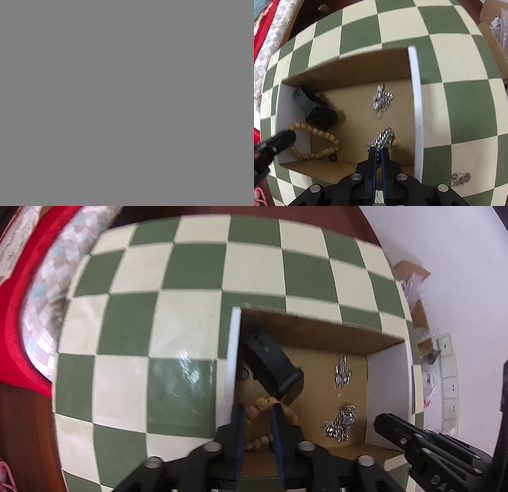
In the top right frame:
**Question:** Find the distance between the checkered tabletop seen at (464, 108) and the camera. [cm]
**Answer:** 14.4 cm, roughly.

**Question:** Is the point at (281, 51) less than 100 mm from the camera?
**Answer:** Nope.

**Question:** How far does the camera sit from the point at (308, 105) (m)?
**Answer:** That's 0.152 m.

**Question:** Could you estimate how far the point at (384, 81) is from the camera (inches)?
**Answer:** Its depth is about 7.0 in.

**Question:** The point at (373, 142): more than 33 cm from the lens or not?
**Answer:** Nope.

